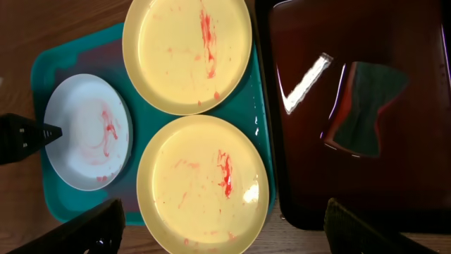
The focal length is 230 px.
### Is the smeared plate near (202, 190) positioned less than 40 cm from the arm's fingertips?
Yes.

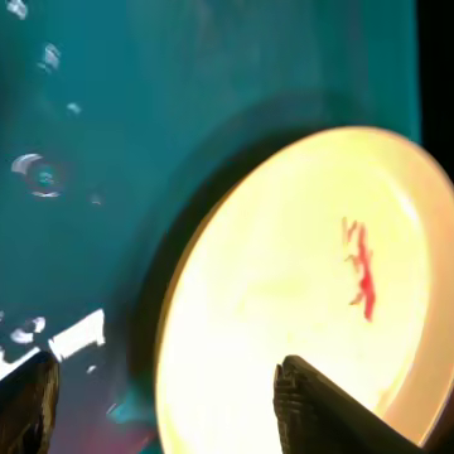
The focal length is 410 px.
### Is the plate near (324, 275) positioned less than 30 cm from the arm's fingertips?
Yes.

